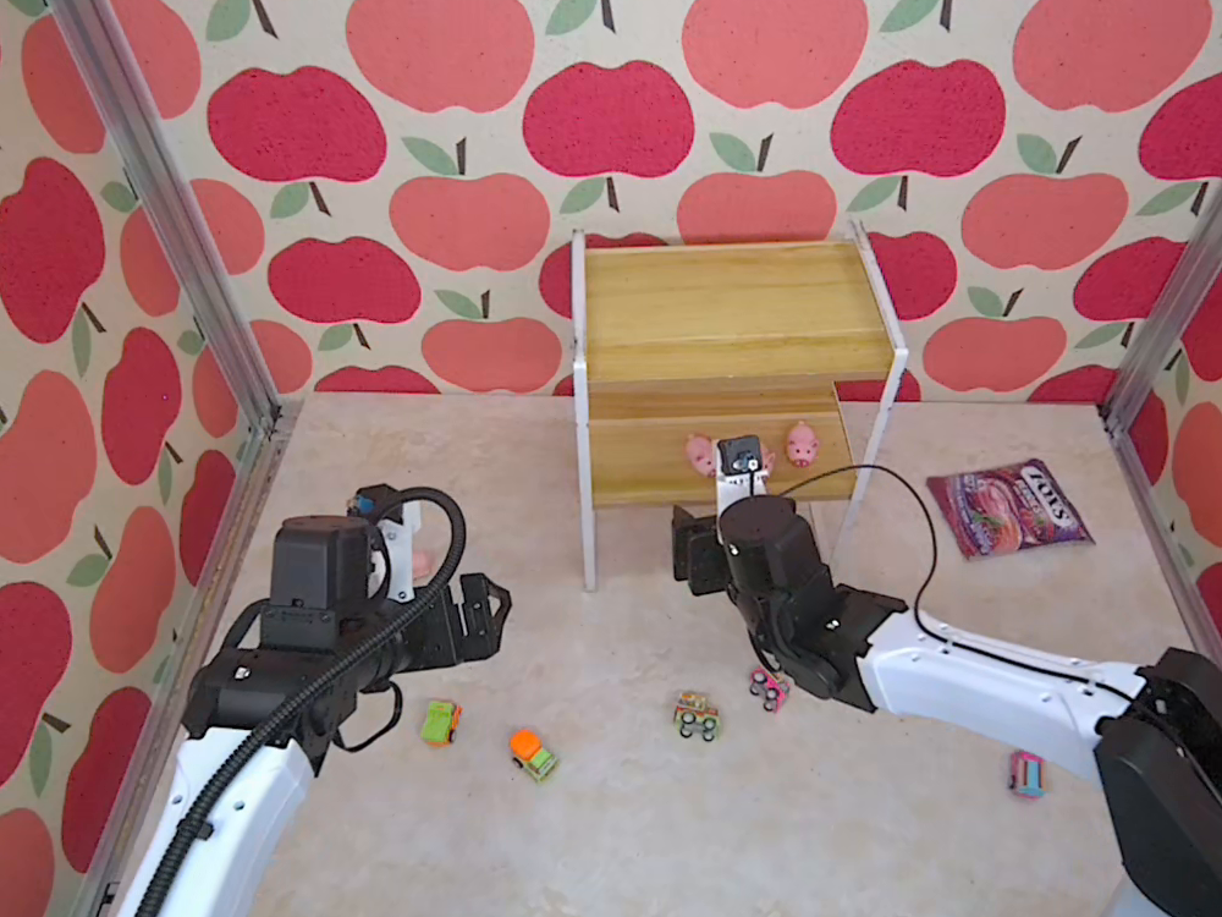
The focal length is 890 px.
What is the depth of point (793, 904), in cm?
82.8
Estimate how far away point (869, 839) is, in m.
0.865
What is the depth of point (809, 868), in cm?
85.1
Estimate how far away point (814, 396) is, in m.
1.026
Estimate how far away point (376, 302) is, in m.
1.141
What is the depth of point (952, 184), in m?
1.033
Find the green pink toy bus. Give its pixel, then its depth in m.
(693, 717), 0.918 m
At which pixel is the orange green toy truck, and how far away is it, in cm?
(527, 748), 89.2 cm
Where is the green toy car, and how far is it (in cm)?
(440, 728), 91.8 cm
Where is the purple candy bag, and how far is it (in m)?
(1020, 504), 1.089 m
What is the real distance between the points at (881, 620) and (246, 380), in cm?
94.0
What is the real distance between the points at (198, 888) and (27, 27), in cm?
78.7
